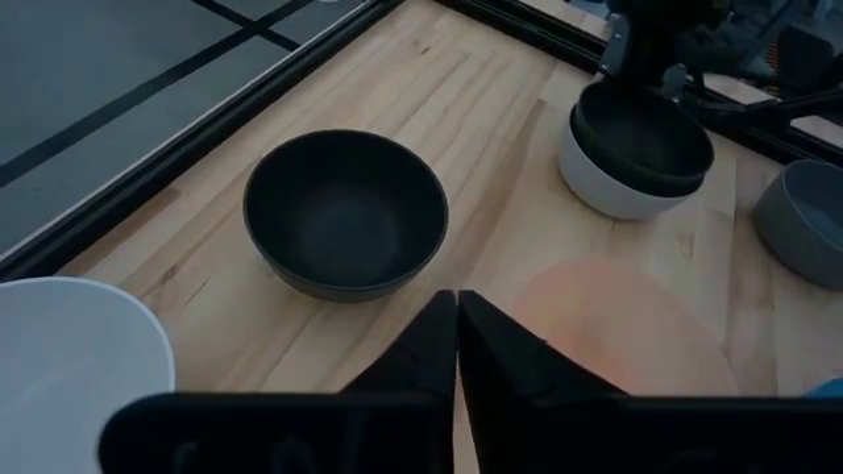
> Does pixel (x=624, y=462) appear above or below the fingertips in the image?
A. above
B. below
B
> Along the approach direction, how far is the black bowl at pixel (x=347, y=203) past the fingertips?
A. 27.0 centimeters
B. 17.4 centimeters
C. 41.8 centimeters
A
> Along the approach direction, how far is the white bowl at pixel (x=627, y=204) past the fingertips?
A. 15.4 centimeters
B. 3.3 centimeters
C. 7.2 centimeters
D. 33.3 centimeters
D
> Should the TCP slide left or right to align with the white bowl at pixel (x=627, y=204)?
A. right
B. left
A
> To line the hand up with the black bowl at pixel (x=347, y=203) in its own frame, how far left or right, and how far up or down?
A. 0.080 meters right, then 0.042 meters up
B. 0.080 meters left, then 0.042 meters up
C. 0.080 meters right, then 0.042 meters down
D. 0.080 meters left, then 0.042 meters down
D
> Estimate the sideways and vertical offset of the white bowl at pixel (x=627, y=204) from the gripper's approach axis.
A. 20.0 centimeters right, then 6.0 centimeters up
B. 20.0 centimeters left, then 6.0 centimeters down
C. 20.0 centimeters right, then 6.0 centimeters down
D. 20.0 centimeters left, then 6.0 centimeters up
C
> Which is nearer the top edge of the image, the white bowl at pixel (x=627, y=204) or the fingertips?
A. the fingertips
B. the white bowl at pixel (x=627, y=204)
B
